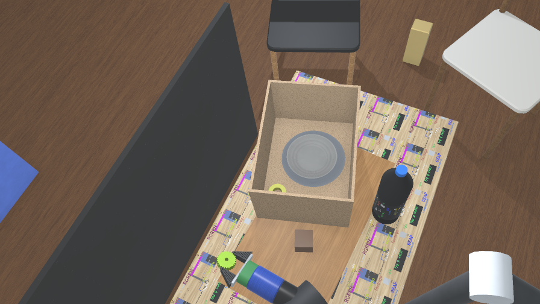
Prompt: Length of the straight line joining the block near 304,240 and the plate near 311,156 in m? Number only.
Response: 0.32

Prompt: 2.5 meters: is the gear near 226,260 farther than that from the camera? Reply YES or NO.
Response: NO.

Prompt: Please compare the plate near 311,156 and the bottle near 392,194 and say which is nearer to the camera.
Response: bottle

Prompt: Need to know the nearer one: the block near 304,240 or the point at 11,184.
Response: block near 304,240

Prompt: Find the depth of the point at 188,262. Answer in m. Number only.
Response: 2.13

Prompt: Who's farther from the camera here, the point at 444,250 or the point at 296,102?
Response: point at 444,250

